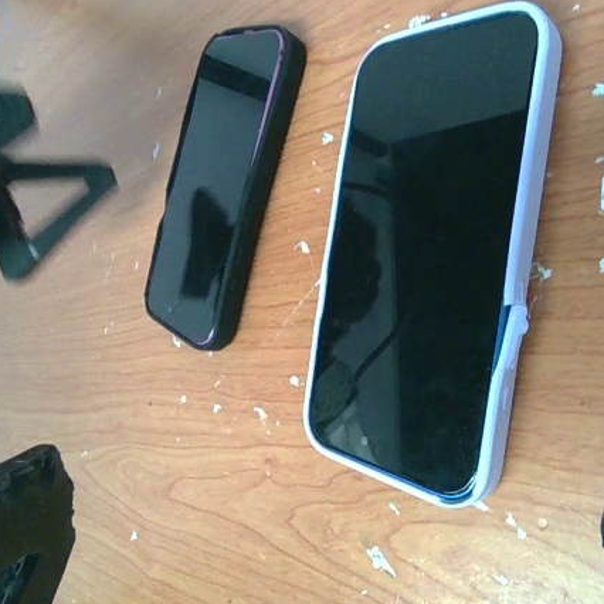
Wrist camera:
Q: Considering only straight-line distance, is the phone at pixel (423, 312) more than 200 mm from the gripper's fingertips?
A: No
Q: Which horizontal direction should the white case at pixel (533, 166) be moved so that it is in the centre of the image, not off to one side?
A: Left
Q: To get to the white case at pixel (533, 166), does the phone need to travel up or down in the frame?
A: Up
